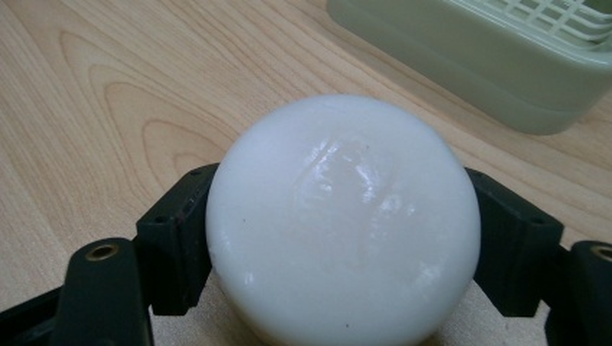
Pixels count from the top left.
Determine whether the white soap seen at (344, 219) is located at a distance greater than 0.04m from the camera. Yes.
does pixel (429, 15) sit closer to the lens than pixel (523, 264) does No.
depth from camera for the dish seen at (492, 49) 0.108m.
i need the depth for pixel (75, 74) 0.137m.
